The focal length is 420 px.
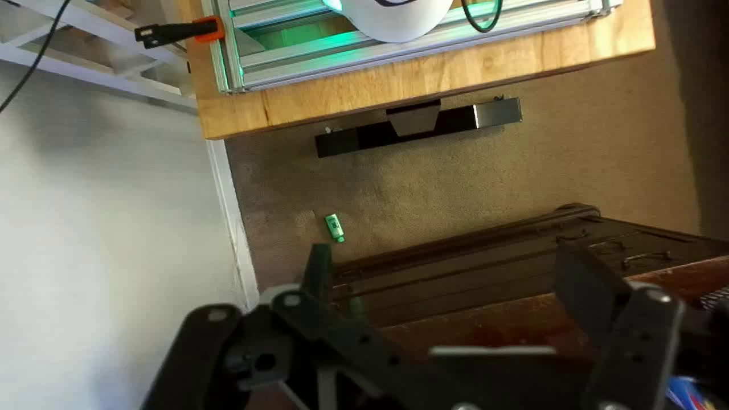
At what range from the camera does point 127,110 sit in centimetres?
103.1

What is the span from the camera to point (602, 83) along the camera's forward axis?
125.3 centimetres

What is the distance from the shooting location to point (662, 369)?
8.2 centimetres

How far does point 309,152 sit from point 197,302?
0.577 m

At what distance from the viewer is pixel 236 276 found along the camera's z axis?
1.384 meters

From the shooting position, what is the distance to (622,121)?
4.107 feet

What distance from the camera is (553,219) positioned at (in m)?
1.220

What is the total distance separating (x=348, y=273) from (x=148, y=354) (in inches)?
21.60

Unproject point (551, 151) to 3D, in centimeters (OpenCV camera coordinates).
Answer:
(56.9, -17.2, 128.7)

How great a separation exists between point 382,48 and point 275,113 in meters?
0.175

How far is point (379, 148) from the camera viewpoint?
1.361 m

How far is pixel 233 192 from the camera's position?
143.7 centimetres

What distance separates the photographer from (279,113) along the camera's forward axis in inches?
23.32

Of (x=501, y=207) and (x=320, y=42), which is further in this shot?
(x=501, y=207)

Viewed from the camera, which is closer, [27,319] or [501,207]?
[27,319]

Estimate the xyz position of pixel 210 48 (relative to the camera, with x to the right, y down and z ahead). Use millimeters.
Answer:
(-214, -218, 573)

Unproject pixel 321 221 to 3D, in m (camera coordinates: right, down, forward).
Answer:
(-0.152, 0.046, 1.406)

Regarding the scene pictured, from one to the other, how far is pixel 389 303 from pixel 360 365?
2.346ft

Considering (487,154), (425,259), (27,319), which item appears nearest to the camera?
(27,319)

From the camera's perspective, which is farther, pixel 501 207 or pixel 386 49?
pixel 501 207

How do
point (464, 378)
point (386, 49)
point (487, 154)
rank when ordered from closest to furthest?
1. point (464, 378)
2. point (386, 49)
3. point (487, 154)

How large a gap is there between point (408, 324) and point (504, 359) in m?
0.535

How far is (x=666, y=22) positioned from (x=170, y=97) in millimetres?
1405
